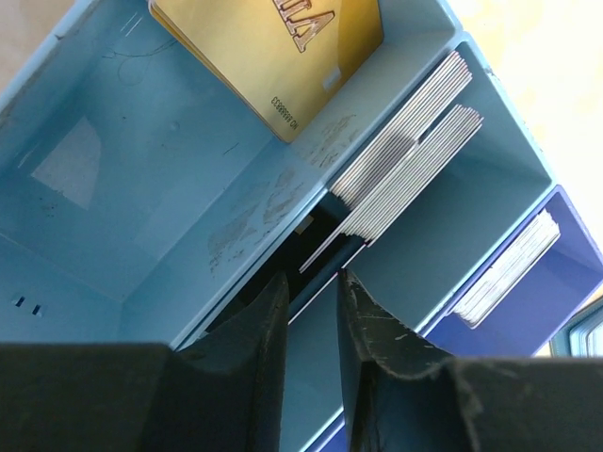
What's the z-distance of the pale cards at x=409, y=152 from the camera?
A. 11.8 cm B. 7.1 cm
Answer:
A
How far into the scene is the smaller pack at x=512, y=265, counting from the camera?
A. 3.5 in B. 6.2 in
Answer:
B
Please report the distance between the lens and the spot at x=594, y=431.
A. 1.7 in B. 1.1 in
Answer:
B
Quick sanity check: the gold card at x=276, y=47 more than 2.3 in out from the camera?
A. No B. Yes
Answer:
B
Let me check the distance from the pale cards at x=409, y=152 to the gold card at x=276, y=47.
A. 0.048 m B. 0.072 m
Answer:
A
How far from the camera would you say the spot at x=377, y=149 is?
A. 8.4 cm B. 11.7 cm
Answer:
B
